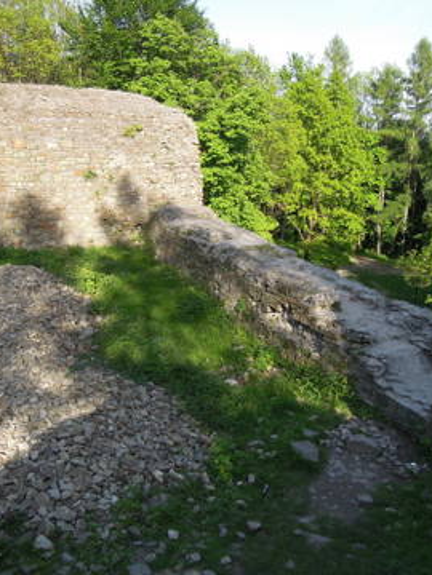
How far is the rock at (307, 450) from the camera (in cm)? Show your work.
Edges: (290, 445), (319, 455)
Physical size ≈ 28.1 cm
Size in the image = √((319 − 290)² + (455 − 445)²) = 31 px
Focal length ≈ 530 px
Depth = focal length × physical size / size in the image = 530 × 28.1 / 31 = 480.4 cm
